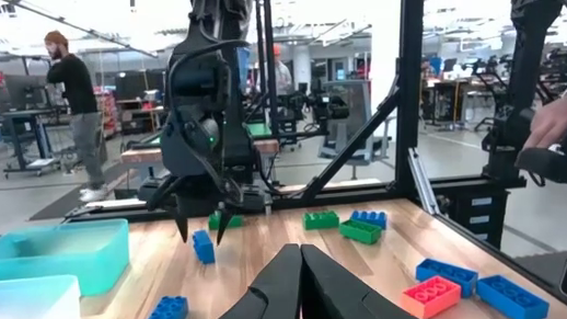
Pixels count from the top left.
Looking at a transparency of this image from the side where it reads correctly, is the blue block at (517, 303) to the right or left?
right

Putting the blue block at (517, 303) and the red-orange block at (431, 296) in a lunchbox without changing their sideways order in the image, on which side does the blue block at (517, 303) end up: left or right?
right

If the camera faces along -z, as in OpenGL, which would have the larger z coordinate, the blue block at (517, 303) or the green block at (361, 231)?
the blue block

